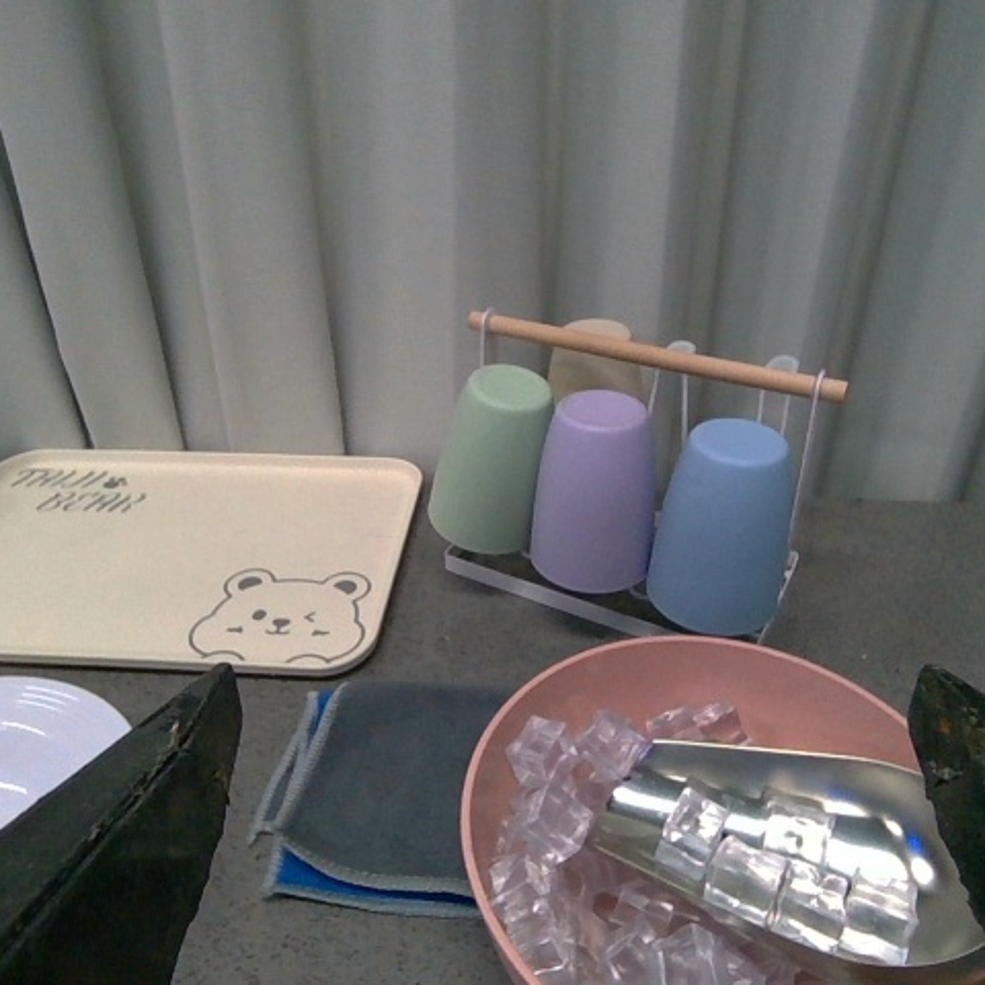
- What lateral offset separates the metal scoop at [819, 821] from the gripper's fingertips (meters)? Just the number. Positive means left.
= -0.117
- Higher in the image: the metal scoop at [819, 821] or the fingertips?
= the fingertips
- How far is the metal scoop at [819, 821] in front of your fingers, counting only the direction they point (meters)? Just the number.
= 0.132
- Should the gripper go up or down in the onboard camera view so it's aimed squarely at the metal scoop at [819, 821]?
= down
